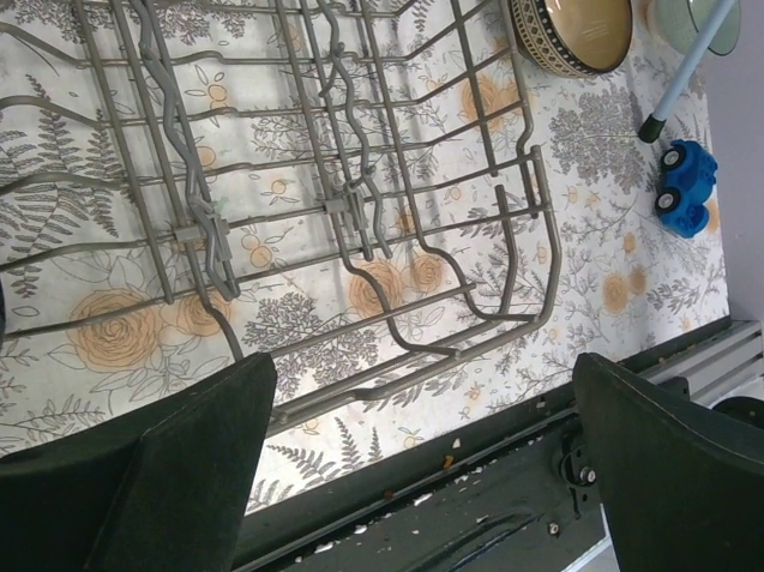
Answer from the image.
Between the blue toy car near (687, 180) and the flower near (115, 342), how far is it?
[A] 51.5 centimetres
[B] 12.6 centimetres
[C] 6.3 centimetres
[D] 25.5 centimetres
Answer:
A
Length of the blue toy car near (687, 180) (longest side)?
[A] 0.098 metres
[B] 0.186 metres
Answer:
A
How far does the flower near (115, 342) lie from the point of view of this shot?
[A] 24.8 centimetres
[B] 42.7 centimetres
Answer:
A
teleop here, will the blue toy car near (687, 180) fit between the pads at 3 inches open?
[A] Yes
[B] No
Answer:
A
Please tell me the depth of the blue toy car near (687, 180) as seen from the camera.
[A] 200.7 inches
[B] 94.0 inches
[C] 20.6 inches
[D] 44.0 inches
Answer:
C
